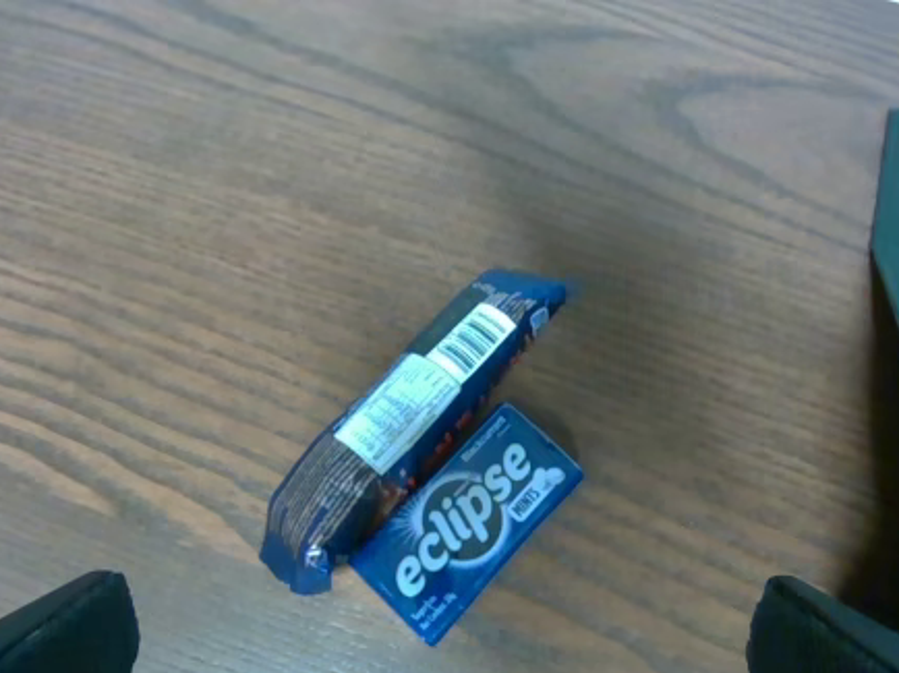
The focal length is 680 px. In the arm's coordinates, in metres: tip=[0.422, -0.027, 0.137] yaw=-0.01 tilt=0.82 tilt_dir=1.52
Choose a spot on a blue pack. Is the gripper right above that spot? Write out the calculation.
Blue pack: pixel (448, 539)
Going straight down, the gripper lands at: (419, 624)
Error right in the picture ≈ 0.009 m
Error up in the picture ≈ 0.026 m
Picture right, in the arm's axes = (cos(yaw), sin(yaw)) = (cos(-0.01), sin(-0.01)) = (1.000, -0.010)
Picture up, in the arm's axes = (-sin(yaw), cos(yaw)) = (0.010, 1.000)
Move = error right × picture right + error up × picture up = 0.009 × (1.000, -0.010) + 0.026 × (0.010, 1.000) = (0.009, 0.026) m
Goal = tip + move = (0.422, -0.027) + (0.009, 0.026) = (0.431, -0.001) m
Distance to move = √(0.009² + 0.026²) = 0.028 m
Lined up (within 0.02 m)? 0.028 ≥ 0.02, so no
